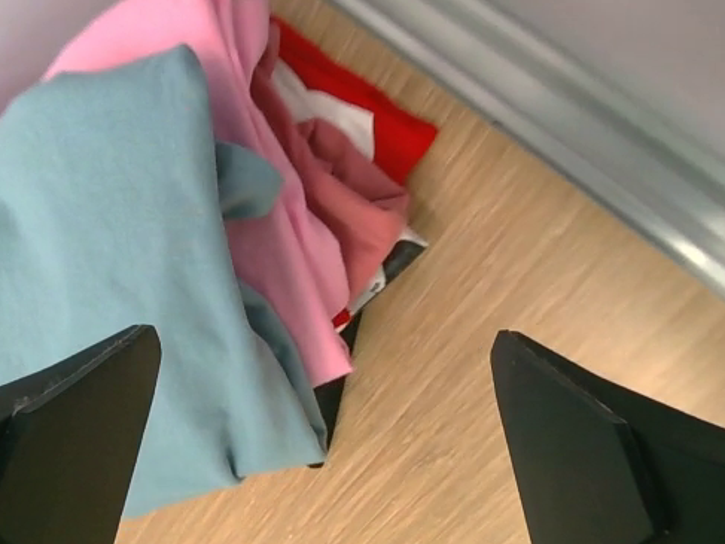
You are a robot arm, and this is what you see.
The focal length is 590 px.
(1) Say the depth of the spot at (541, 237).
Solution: 32.9 cm
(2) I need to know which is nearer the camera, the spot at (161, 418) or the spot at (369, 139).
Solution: The spot at (161, 418)
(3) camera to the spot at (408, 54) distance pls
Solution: 35.0 cm
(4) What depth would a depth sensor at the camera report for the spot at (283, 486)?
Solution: 44.4 cm
